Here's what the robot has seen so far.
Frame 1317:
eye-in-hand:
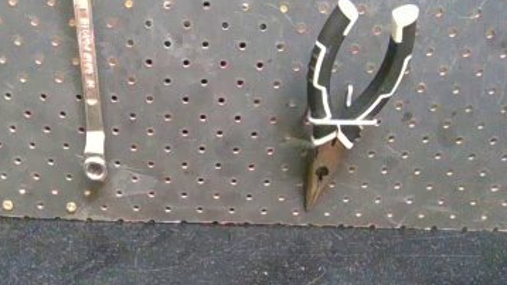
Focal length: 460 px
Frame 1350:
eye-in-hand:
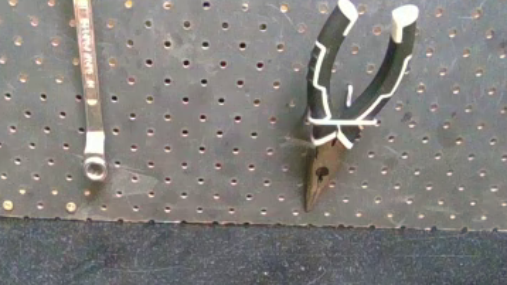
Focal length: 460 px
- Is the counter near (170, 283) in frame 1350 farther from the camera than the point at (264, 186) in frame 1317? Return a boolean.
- False
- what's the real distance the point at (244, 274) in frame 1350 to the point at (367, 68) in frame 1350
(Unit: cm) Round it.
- 17 cm.
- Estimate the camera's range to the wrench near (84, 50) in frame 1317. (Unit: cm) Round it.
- 30 cm.
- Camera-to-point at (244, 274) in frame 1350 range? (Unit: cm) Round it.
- 33 cm.
